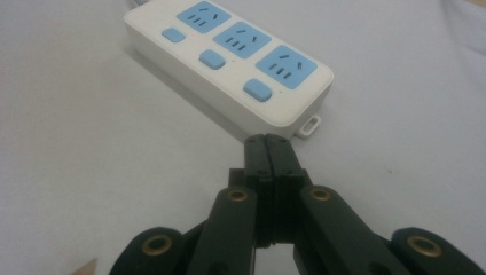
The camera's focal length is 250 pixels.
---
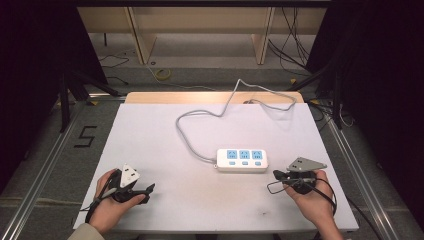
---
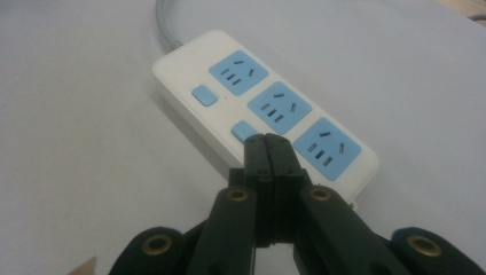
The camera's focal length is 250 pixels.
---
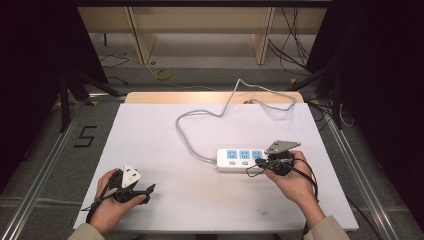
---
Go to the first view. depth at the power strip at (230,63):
17.7 centimetres
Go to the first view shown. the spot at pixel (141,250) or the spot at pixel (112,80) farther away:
the spot at pixel (112,80)
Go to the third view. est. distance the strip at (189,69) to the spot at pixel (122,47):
9.2 centimetres
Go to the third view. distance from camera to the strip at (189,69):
18.6 centimetres
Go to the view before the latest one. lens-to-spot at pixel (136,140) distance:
18.8 centimetres
